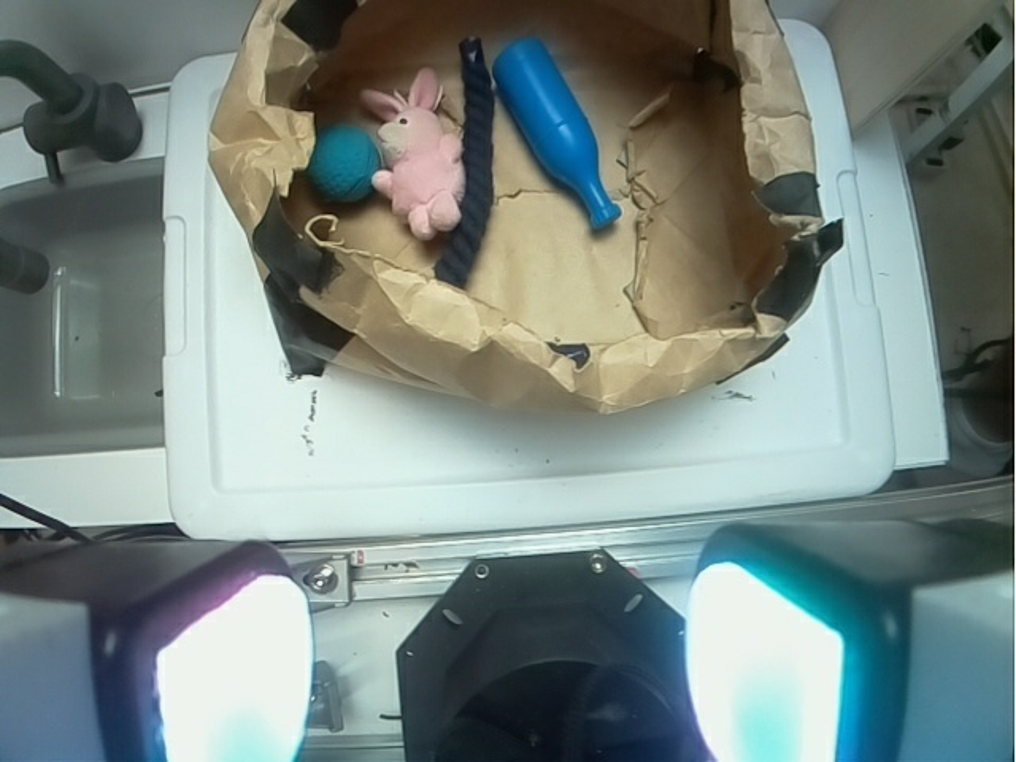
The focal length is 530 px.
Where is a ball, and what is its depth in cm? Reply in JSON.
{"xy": [343, 162], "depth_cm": 26.7}
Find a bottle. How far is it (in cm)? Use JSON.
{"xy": [554, 126], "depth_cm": 27.7}
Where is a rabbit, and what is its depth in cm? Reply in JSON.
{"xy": [418, 154], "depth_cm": 26.7}
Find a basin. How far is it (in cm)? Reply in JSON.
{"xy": [96, 318], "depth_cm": 31.9}
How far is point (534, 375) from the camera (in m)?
0.196
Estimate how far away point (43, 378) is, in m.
0.316
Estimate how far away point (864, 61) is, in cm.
28.2
